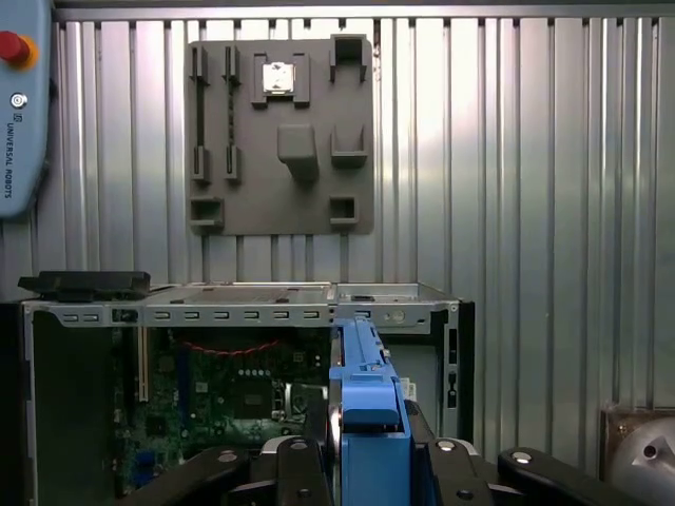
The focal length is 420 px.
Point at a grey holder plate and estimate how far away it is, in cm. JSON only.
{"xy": [280, 137], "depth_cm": 33.1}
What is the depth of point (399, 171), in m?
0.48
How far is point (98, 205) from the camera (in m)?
0.48
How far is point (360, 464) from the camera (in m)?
0.12
